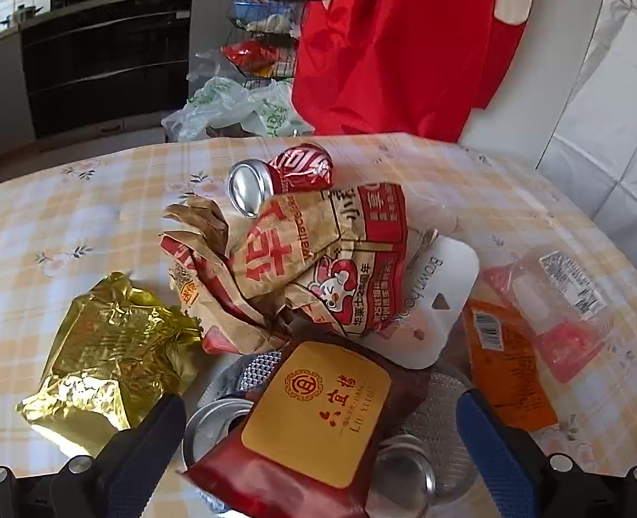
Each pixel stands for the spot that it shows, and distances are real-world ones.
need distance the point at column 86, row 276 to the point at column 596, row 392

Taking depth into account, the point at column 86, row 276 and the point at column 596, row 392 are 47.7 centimeters apart.

How long would a straight line from the point at column 265, row 135 to the point at column 579, row 373 be?

Measured in 3D, the distance from the point at column 265, row 135 to the point at column 579, row 373 is 98.4 centimeters.

Estimate the camera's range to the point at column 412, row 38.

The point at column 412, row 38 lies at roughly 40.4 centimeters from the camera.

What is the depth value of the point at column 87, row 69?

The point at column 87, row 69 has a depth from the camera of 122.2 centimeters.

distance camera the point at column 579, row 373

The point at column 579, row 373 is at a depth of 24.1 centimeters.

The point at column 86, row 276 or the point at column 265, row 135: which one is farther away from the camera?

Depth comparison of the point at column 86, row 276 and the point at column 265, row 135: the farther is the point at column 265, row 135.

